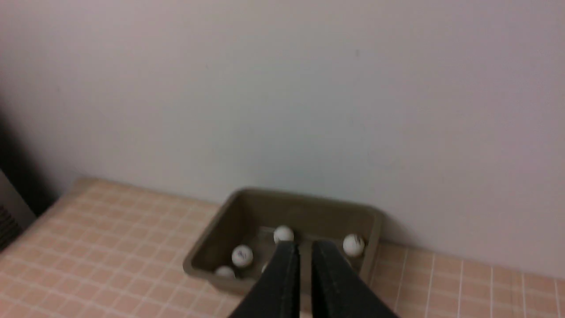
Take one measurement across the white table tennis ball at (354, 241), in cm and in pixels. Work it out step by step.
Physical size ≈ 3.8 cm
Opposite edges: (354, 234), (354, 256)
Size in pixels = 256 - 234 = 22 px
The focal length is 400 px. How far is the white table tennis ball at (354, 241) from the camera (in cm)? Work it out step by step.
Distance = focal length × physical size / size in pixels = 400 × 3.8 / 22 = 69.1 cm
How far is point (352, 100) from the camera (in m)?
0.59
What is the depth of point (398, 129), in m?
0.59
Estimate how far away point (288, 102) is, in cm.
63.1
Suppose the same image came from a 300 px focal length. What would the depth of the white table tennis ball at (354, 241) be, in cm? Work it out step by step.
Distance = focal length × physical size / size in pixels = 300 × 3.8 / 22 = 51.8 cm
